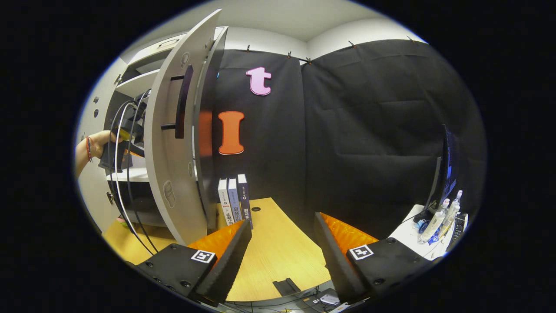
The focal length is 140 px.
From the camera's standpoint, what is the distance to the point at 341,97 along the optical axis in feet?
2.52

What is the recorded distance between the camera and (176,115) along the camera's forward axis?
15.5cm

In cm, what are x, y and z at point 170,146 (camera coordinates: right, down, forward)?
(-19.9, -2.8, 19.5)

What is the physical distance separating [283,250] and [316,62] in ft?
4.71

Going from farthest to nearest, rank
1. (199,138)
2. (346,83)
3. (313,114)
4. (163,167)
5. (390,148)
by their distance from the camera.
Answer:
(313,114) → (346,83) → (390,148) → (199,138) → (163,167)

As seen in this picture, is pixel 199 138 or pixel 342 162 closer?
pixel 199 138

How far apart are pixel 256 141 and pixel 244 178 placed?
1.187 feet

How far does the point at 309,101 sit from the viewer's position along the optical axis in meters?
0.97

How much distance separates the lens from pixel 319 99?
2.973ft

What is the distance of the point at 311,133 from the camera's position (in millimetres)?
991

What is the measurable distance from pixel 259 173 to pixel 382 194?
0.82 m

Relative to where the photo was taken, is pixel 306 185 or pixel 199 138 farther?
pixel 306 185

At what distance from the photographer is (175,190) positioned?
20.4 cm

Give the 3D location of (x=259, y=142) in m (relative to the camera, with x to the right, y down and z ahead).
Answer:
(-0.126, -0.132, 0.910)

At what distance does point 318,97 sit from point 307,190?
0.82m

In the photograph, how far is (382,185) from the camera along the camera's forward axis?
60.8 centimetres

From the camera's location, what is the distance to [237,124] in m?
0.84
